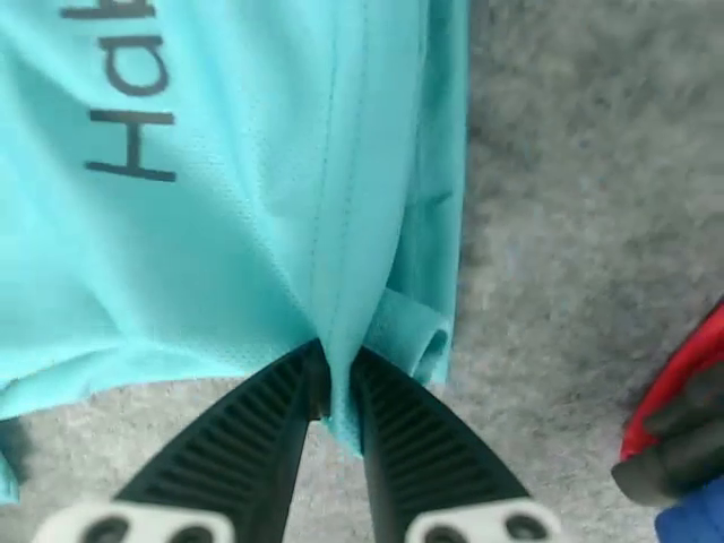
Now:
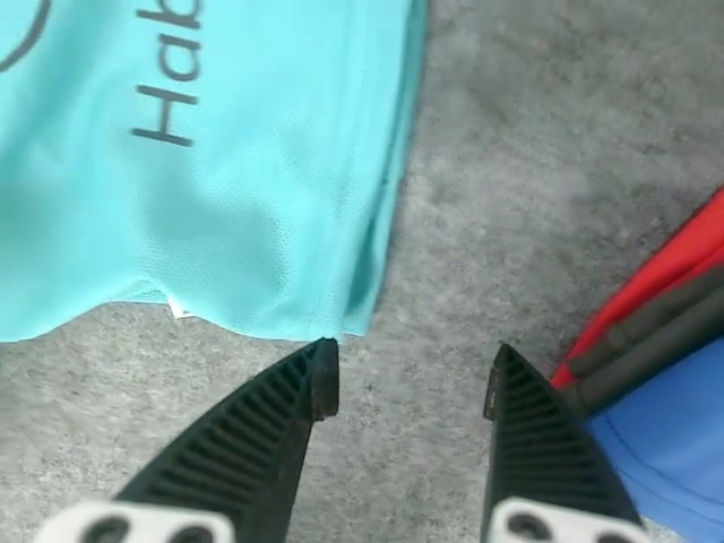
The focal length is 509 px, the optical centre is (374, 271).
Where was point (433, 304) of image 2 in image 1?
[473, 370]
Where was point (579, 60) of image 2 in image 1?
[619, 79]
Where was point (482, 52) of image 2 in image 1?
[488, 91]
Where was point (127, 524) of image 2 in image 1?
on the gripper
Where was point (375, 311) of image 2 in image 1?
hidden
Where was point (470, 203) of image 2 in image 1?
[498, 262]
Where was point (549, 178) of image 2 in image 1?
[594, 222]
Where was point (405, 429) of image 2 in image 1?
hidden
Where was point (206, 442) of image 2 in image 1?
on the gripper
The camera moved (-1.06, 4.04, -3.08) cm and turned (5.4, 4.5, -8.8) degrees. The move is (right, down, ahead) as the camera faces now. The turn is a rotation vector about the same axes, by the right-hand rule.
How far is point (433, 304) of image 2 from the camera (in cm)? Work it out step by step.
In image 1: (473, 370)
Lens distortion: small
Without the rotation = (473, 370) rotated by (-5.4, -4.5, 8.8) degrees = (414, 431)
Disparity in y = 431 - 304 = 127 px
Pixels from centre = 431 - 271 = 160 px
Depth = (focal length * move down - pixels from centre * move ahead) / disparity = (509 * 4.04 - 160 * (-3.08)) / 127 = (2056.36 - (-492.8)) / 127 = 2549.16 / 127 = 20.1 cm
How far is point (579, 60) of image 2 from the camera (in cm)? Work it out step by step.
In image 1: (619, 79)
Lens distortion: small
Without the rotation = (619, 79) rotated by (-5.4, -4.5, 8.8) degrees = (587, 171)
Disparity in y = 171 - 60 = 111 px
Pixels from centre = 171 - 271 = -100 px
Depth = (focal length * move down - pixels from centre * move ahead) / disparity = (509 * 4.04 - (-100) * (-3.08)) / 111 = (2056.36 - 308) / 111 = 1748.36 / 111 = 15.8 cm
